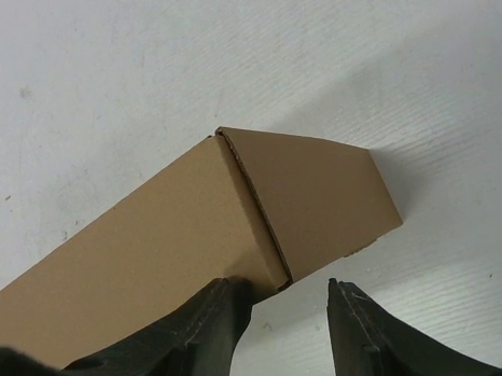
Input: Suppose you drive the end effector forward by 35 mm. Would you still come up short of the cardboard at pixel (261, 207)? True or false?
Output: false
